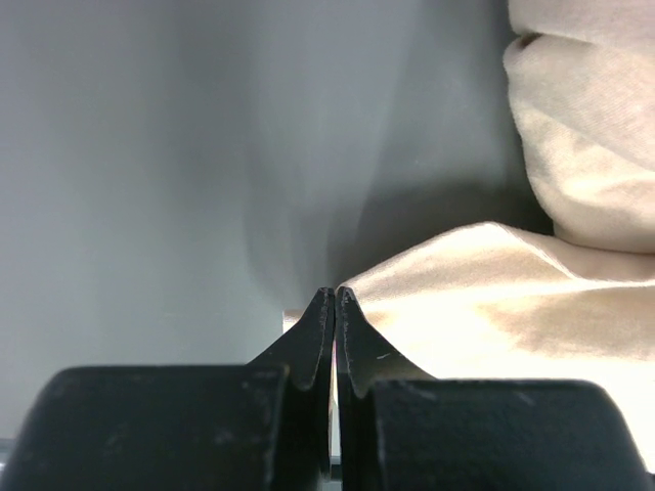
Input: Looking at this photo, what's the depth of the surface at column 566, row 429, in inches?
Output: 1.2 inches
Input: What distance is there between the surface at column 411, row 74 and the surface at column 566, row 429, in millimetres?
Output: 133 millimetres
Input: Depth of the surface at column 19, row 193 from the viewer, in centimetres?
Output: 16.5 centimetres
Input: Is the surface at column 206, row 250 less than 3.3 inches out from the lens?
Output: No
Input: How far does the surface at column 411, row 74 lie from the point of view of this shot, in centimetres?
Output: 14.0 centimetres
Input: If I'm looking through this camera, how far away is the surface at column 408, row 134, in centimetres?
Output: 15.3 centimetres
